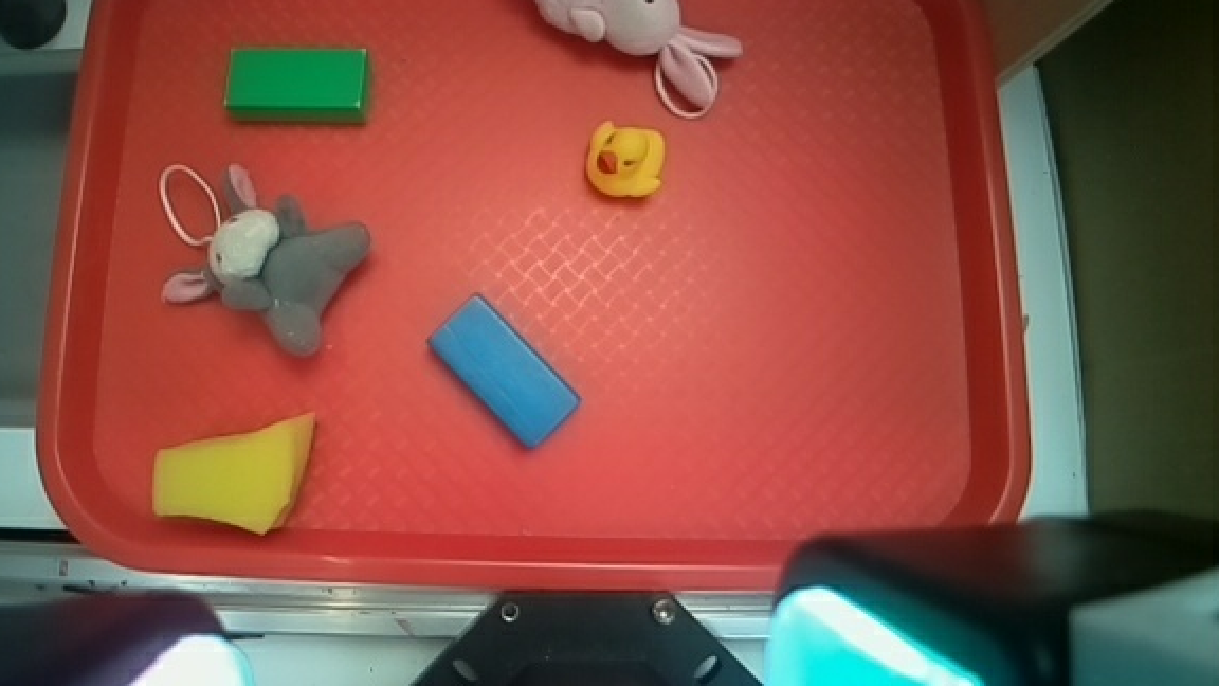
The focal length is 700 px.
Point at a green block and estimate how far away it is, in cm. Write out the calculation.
Location: (278, 83)
Endpoints: (227, 85), (367, 85)
Span in pixels = 367 - 227 = 140 px
True span: about 6.1 cm
Distance from the camera = focal length * true span / span in pixels = 700 * 6.1 / 140 = 30.5 cm
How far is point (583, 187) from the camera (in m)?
0.30
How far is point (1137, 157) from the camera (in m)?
0.26
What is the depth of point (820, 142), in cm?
30.4
